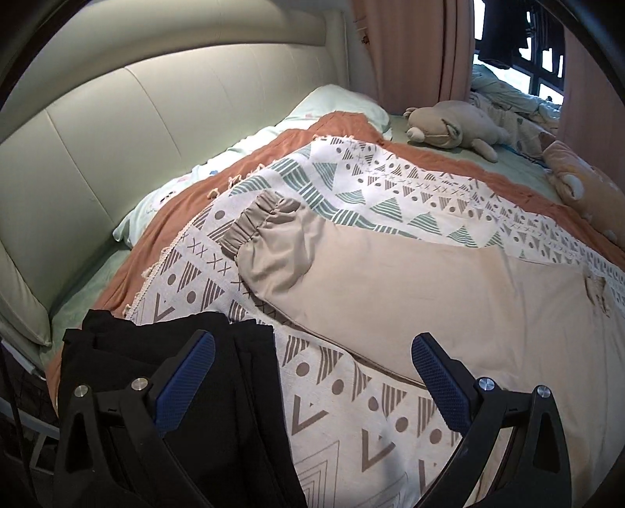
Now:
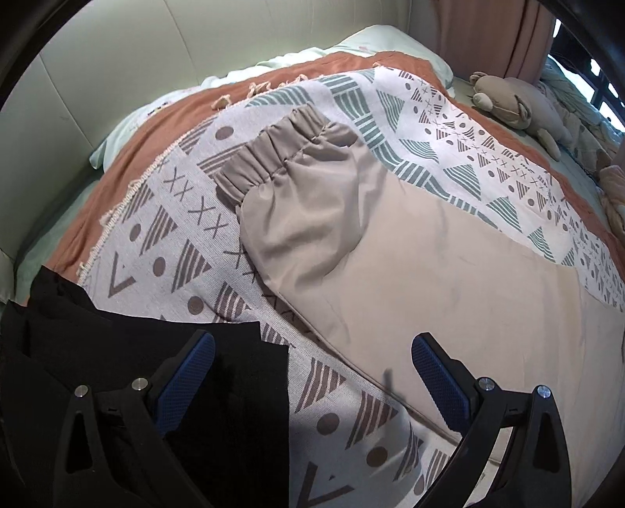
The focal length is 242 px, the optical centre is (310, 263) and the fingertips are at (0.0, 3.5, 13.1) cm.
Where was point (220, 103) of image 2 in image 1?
[212, 194]
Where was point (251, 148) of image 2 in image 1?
[237, 223]
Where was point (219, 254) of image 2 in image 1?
[228, 284]
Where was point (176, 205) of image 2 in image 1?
[198, 260]
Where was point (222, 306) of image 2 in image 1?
[233, 314]
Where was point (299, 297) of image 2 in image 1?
[274, 299]
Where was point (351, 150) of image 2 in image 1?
[297, 213]
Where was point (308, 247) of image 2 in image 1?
[276, 272]
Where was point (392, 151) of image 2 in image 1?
[330, 205]
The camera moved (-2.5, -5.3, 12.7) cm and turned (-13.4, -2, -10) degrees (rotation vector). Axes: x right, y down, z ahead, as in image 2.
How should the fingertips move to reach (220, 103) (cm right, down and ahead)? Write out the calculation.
Match in image 1: (212, 194)
Lens distortion: too large to triangulate
Depth by eye ≈ 19.5 cm
Right of the camera ≈ -9.3 cm
Down from the camera ≈ -16.4 cm
From the fingertips = (right, down, depth) - fingertips = (-9.3, -16.4, 19.5) - (0.0, 3.5, 13.1) = (-9.3, -19.9, 6.4) cm
If I closed now, would that point be between the fingertips? no
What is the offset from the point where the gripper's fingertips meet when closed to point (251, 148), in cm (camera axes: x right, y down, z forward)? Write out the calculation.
Match in image 1: (237, 223)
Lens distortion: too large to triangulate
Depth by eye ≈ 16.3 cm
Right of the camera ≈ -4.4 cm
Down from the camera ≈ -8.6 cm
From the fingertips = (right, down, depth) - fingertips = (-4.4, -8.6, 16.3) - (0.0, 3.5, 13.1) = (-4.4, -12.1, 3.2) cm
If I closed now, would that point be between the fingertips? no
